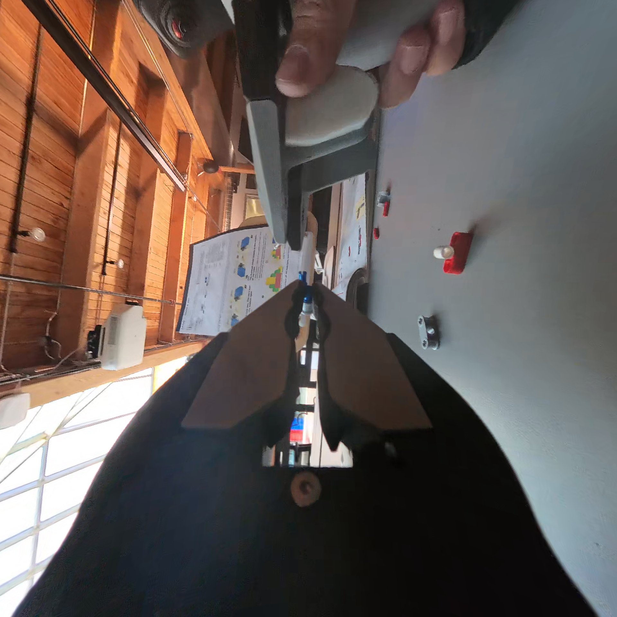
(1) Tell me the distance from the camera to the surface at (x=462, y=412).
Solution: 6.8 cm.
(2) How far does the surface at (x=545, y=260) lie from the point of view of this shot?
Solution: Roughly 10.0 cm.
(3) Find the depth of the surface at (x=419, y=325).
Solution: That's 17.5 cm.
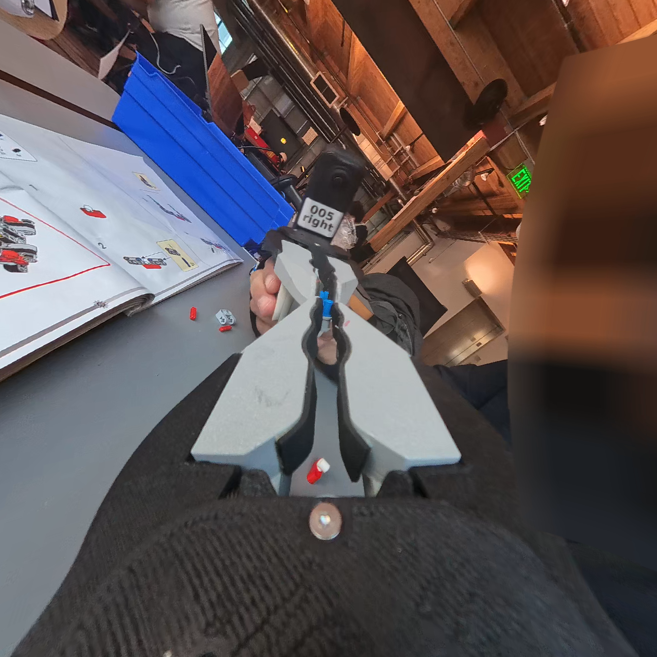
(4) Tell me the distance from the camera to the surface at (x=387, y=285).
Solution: 135.8 cm.
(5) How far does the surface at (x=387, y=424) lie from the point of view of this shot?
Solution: Roughly 7.2 cm.
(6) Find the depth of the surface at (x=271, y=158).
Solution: That's 479.7 cm.
